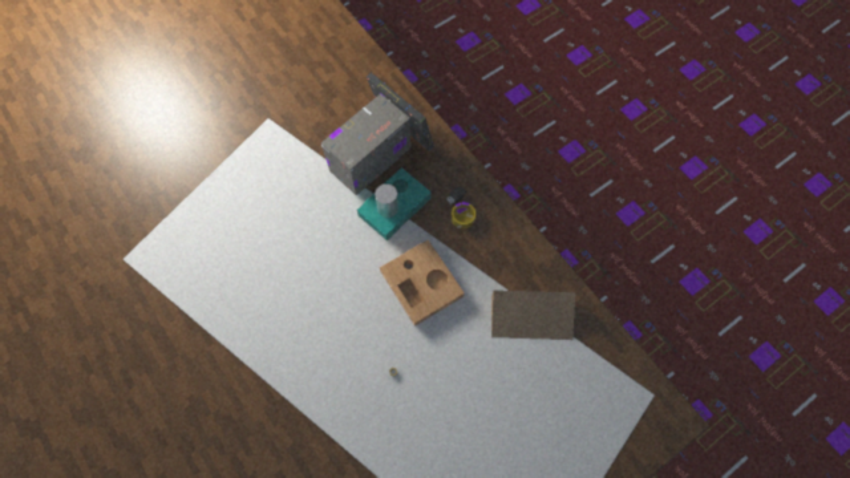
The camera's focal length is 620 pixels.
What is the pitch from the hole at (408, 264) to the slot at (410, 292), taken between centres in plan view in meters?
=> 0.039
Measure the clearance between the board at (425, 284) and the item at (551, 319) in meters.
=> 0.035
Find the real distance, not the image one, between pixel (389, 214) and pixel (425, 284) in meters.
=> 0.105
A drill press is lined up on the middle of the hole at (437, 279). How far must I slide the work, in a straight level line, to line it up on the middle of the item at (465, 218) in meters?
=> 0.102
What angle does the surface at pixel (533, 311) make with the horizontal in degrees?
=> 30
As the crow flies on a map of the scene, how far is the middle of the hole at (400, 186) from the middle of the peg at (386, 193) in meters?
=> 0.037
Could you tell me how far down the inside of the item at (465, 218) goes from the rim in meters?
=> 0.011
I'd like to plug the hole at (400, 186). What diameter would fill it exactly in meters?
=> 0.021
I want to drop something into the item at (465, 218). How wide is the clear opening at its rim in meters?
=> 0.028
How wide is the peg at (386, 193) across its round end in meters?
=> 0.027
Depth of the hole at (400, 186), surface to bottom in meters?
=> 0.011
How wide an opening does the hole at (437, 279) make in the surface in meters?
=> 0.028
